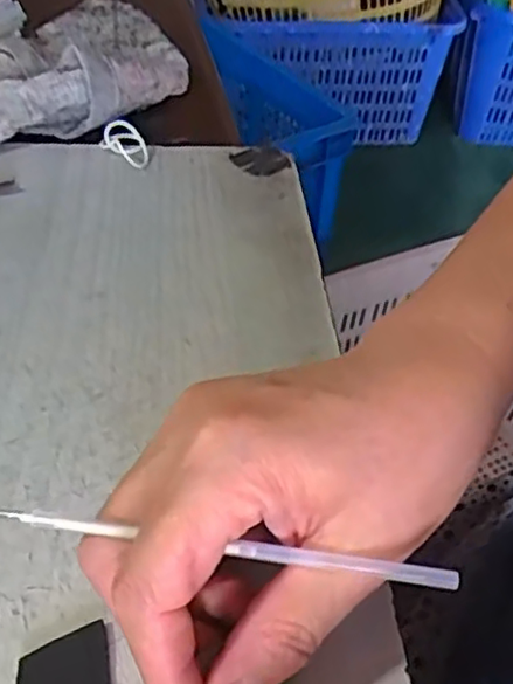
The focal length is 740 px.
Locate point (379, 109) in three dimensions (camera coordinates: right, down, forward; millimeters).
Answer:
(303, -568, 1886)

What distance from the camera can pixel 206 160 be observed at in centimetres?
42.0

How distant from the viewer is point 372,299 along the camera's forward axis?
1042mm

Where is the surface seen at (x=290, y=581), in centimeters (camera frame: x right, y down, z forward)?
(0.9, 6.4, 19.4)

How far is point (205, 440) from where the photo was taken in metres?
0.183

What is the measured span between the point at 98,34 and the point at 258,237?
25.2cm

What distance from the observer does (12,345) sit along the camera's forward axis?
0.308m

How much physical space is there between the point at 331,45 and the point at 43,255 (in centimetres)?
157.2

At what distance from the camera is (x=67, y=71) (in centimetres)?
42.5

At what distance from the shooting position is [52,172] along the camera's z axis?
0.405 metres

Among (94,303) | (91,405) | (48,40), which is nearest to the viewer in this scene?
(91,405)

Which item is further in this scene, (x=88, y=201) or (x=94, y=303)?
(x=88, y=201)

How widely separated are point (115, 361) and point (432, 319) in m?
0.132

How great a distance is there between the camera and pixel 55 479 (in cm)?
26.1

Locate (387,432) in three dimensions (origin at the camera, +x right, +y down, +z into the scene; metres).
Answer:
(0.034, 0.024, 0.193)

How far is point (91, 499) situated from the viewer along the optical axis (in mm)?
256

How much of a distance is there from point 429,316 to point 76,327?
153 millimetres

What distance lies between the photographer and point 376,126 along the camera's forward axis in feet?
6.245

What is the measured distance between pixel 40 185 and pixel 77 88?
65mm

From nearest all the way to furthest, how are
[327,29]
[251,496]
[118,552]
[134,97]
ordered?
[251,496]
[118,552]
[134,97]
[327,29]

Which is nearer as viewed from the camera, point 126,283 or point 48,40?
point 126,283

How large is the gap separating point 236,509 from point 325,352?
14.0 centimetres

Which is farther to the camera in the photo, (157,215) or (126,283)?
(157,215)
